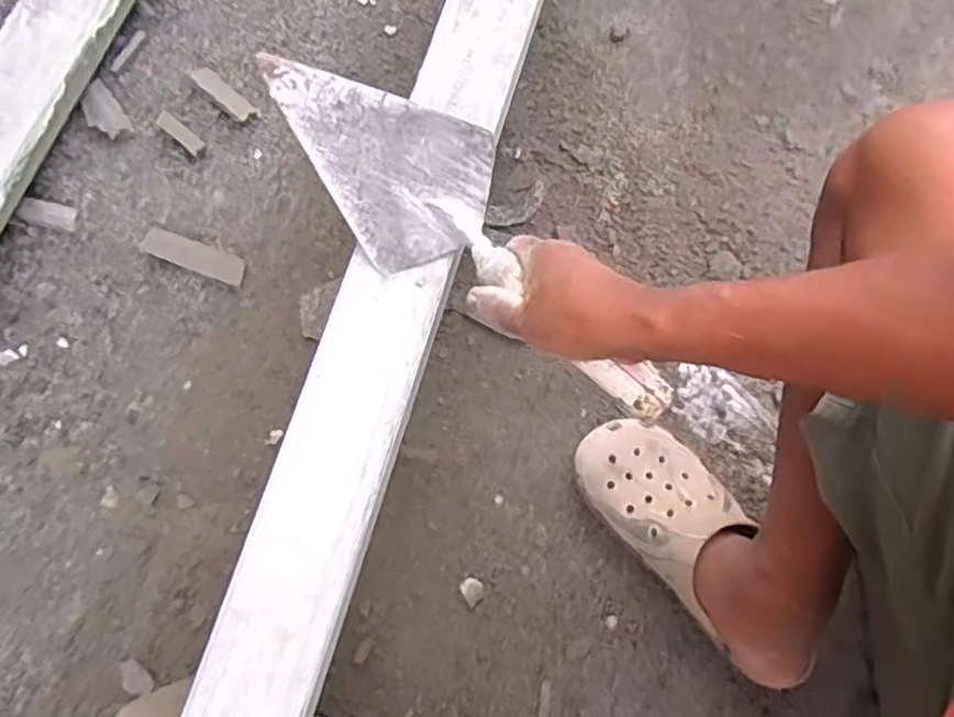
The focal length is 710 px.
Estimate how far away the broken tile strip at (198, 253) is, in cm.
74.0
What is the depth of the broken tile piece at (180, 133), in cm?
77.9
